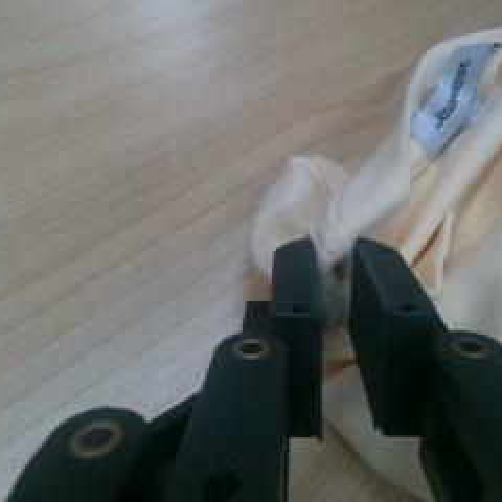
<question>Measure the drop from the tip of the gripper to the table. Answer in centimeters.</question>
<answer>3 cm</answer>
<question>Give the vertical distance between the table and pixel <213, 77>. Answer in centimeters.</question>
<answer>0 cm</answer>
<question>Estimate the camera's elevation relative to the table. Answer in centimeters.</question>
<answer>14 cm</answer>
